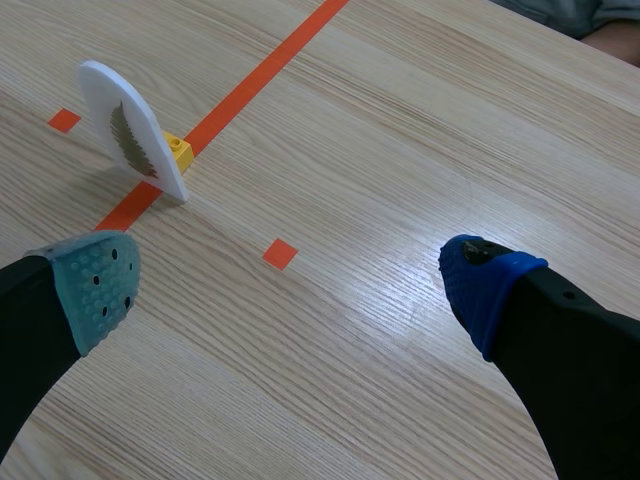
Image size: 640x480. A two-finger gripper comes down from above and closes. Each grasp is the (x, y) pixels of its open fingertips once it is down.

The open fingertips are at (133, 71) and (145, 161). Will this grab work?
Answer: Yes

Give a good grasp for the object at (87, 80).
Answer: [[60, 89], [183, 134]]

